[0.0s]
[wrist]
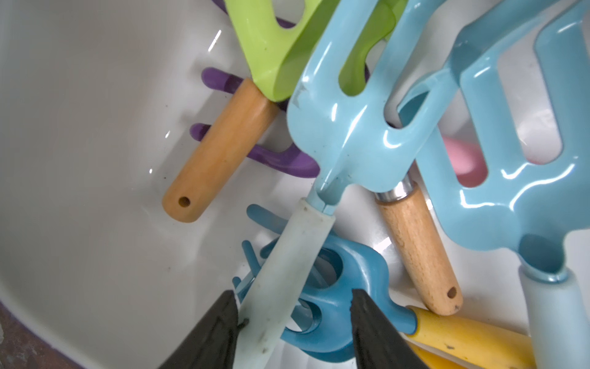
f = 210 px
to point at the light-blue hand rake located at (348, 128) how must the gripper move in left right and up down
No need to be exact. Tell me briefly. The move is 23mm right and 68mm up.
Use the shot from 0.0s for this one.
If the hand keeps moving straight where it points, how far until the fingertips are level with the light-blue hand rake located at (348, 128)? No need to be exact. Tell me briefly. 27mm or so.
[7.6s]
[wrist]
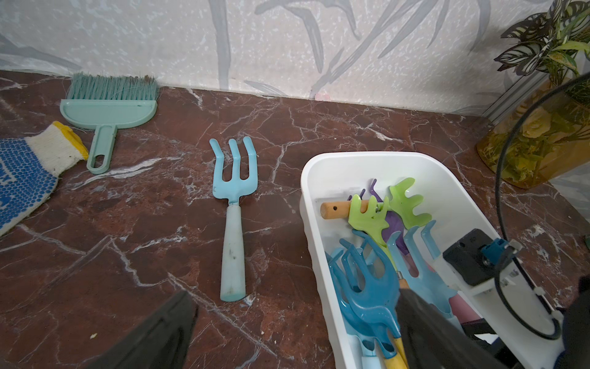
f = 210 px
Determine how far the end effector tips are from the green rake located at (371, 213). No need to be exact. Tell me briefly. Around 234mm, I'd say.
